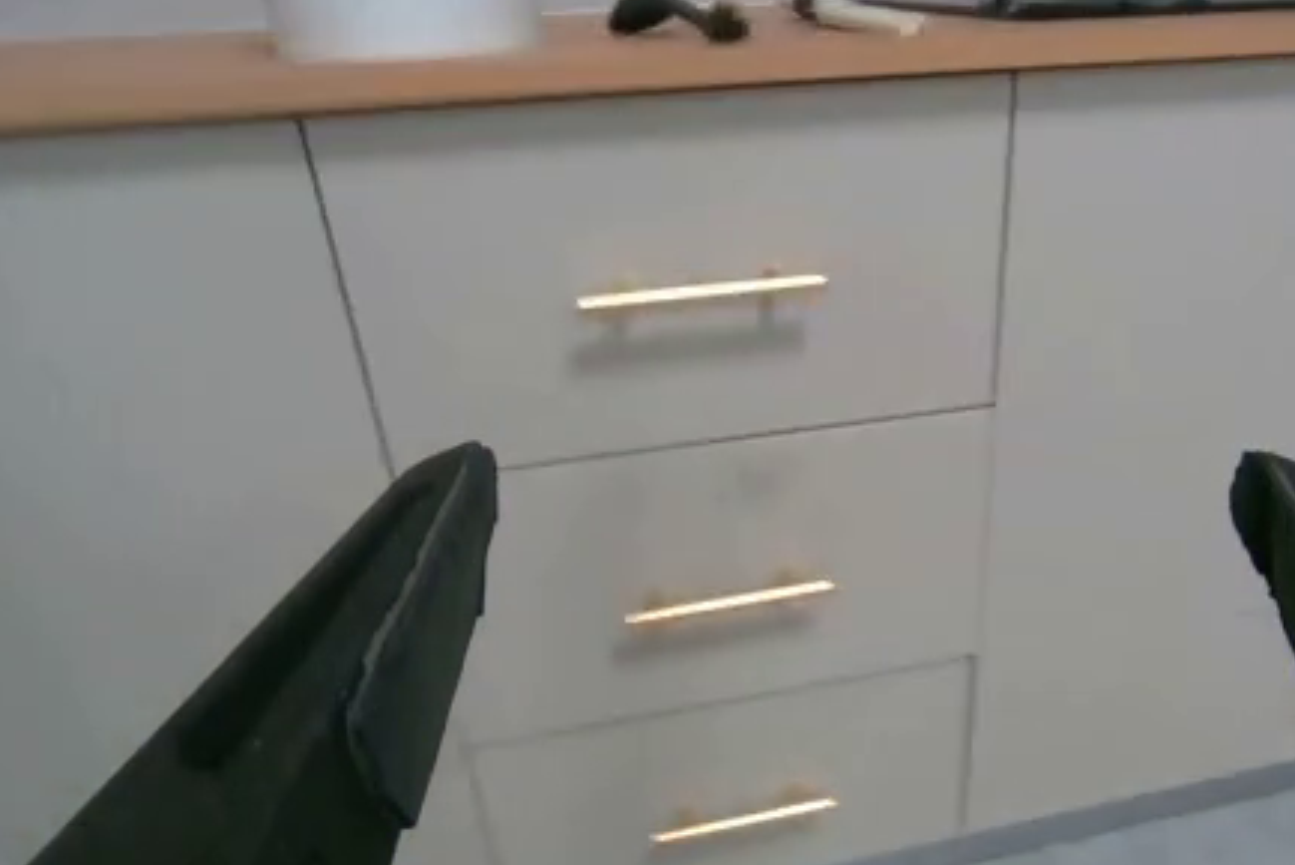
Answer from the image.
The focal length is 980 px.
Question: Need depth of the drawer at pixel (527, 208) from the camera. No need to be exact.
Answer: 54 centimetres

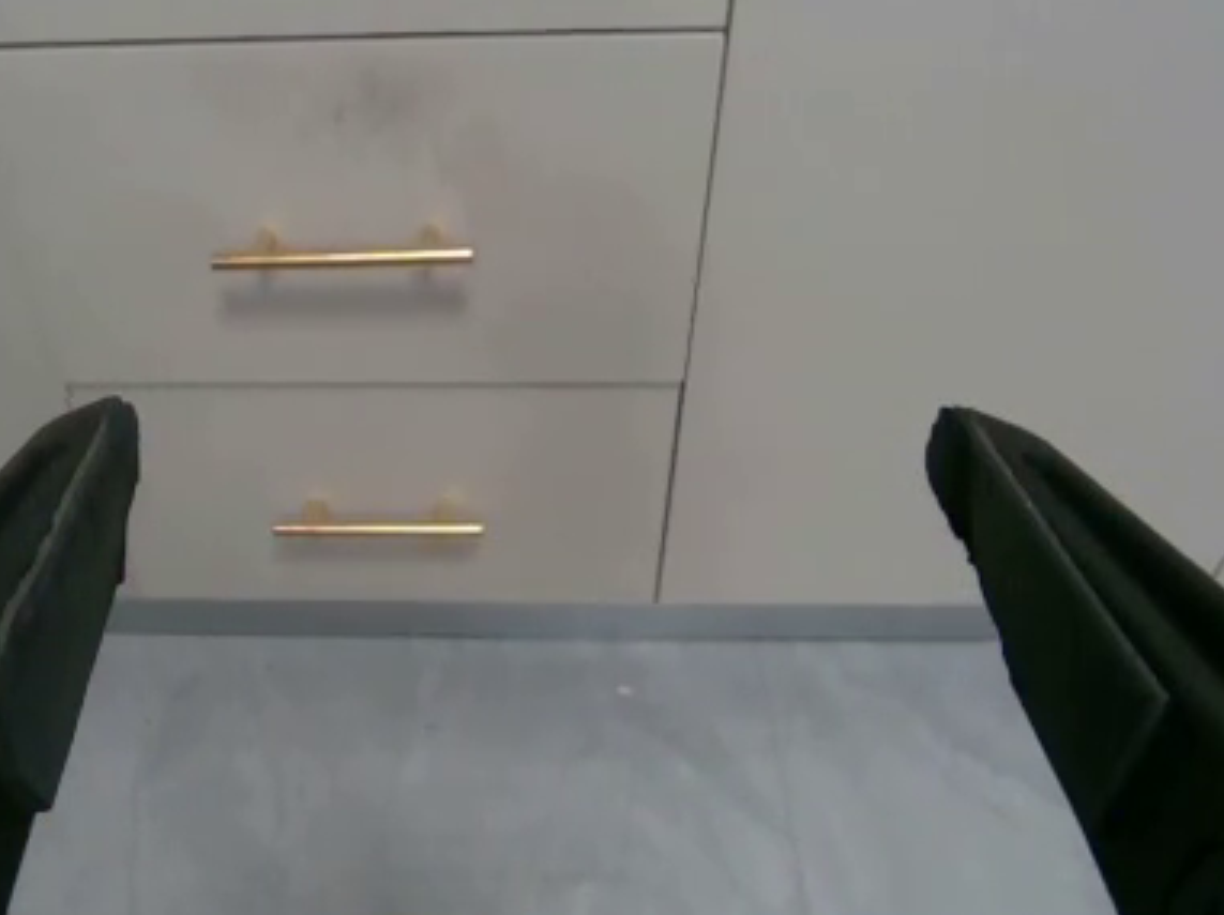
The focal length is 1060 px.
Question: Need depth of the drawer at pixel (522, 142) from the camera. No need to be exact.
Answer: 55 centimetres

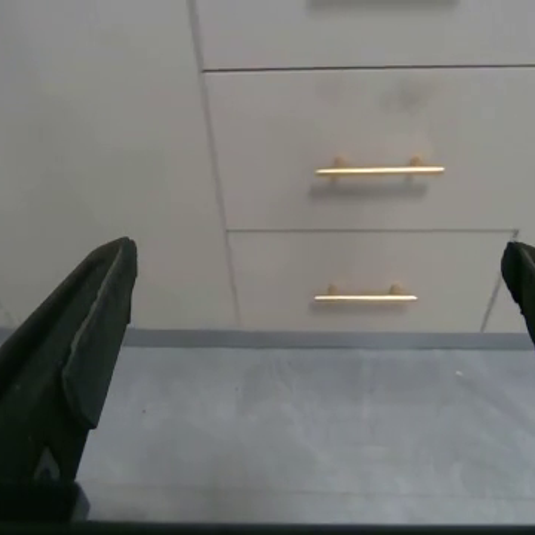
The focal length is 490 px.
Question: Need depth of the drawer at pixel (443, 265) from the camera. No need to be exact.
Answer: 70 centimetres

